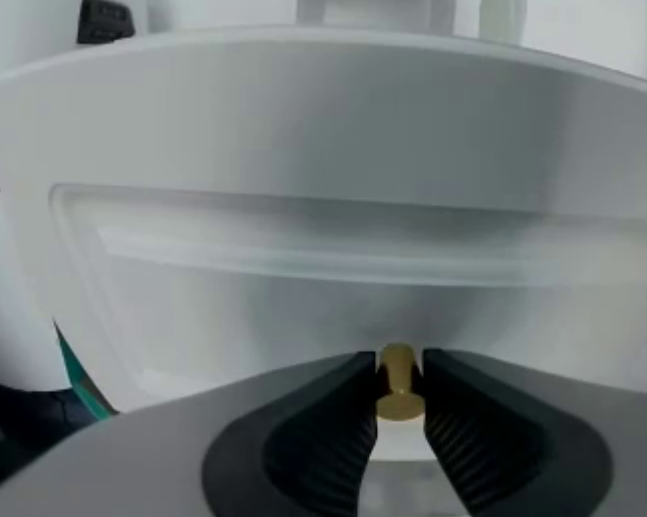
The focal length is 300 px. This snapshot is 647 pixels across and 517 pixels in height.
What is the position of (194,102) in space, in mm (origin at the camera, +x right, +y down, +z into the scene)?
(-51, -57, 105)

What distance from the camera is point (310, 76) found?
9.3 cm

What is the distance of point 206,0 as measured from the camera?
625mm

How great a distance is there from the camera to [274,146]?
10.5 centimetres

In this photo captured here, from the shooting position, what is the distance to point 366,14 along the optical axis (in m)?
0.569

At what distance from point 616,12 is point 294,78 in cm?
100.0

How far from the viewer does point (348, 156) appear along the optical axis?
101 millimetres

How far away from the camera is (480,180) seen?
0.094m

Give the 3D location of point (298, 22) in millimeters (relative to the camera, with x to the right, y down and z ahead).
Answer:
(-64, -403, 438)

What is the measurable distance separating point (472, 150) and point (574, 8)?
2.891ft

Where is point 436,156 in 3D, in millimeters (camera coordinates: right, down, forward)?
(38, -35, 94)

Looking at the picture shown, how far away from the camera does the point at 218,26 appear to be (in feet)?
2.159

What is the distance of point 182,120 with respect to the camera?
109mm

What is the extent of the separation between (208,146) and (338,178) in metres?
0.052

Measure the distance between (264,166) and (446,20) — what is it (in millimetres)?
543

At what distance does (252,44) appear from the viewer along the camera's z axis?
93 mm
